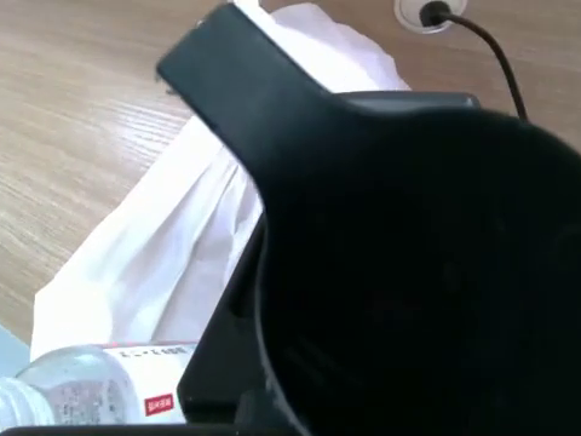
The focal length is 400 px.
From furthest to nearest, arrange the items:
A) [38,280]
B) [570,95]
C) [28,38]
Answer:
1. [28,38]
2. [38,280]
3. [570,95]

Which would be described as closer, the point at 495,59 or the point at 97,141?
the point at 495,59

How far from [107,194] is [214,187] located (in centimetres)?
11.5

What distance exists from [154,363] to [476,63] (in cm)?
28.2

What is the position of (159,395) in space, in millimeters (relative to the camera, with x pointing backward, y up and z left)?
(-154, -67, 49)

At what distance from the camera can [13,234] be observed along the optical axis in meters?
0.381

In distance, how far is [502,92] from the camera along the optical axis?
0.878 ft

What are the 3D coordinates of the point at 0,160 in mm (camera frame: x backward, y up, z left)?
(-419, 57, 287)

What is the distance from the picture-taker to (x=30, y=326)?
34.2 cm

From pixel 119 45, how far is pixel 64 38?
0.262ft

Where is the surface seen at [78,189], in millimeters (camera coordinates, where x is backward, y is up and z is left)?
(-371, 26, 189)

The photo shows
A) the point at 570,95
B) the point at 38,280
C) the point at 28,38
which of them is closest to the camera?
the point at 570,95

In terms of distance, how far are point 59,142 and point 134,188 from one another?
0.138 m

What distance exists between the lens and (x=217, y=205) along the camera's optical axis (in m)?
0.300

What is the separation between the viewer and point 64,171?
38.4 centimetres

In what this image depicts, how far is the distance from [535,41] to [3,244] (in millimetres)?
474

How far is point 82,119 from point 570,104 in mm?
414

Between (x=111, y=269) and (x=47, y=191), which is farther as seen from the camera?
(x=47, y=191)

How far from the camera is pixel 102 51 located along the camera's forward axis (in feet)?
1.379

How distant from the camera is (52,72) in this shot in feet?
1.430

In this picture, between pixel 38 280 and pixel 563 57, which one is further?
pixel 38 280

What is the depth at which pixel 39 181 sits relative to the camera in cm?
39.1

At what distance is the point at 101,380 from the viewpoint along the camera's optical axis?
5.58 inches
